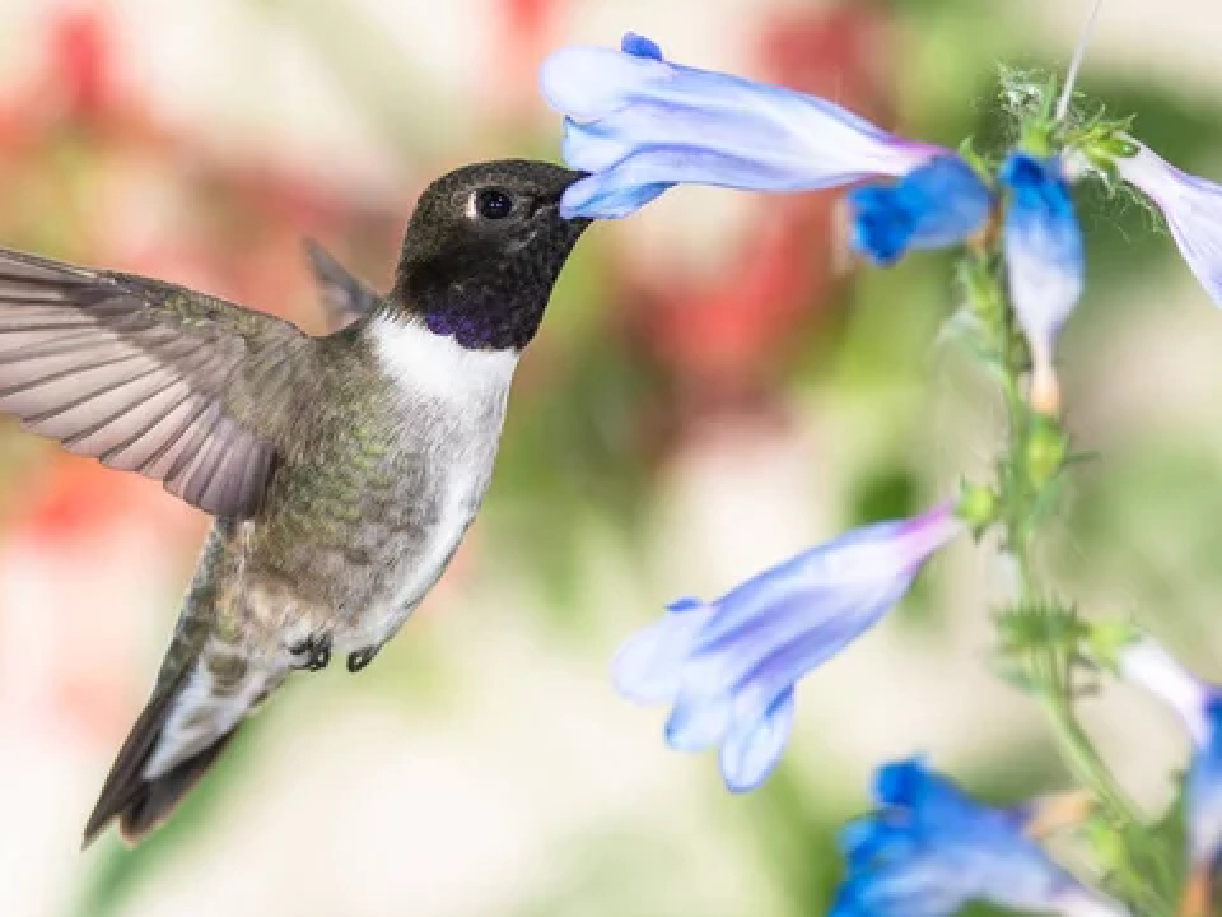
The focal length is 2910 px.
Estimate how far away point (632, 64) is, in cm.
19.5
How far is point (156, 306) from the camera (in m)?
0.226
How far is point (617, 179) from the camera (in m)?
0.191
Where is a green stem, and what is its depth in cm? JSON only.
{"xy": [1037, 602], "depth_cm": 19.5}
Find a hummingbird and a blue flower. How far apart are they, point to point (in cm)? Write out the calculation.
Hummingbird: pixel (230, 421), depth ≈ 23.5 cm
Blue flower: pixel (703, 131), depth ≈ 19.7 cm
Offset in the image plane ≈ 4.0 cm
Depth offset = 23.5 − 19.7 = 3.8 cm
Total distance = √(offset in the image plane² + depth offset²) = √(4.0² + 3.8²) = 5.5 cm
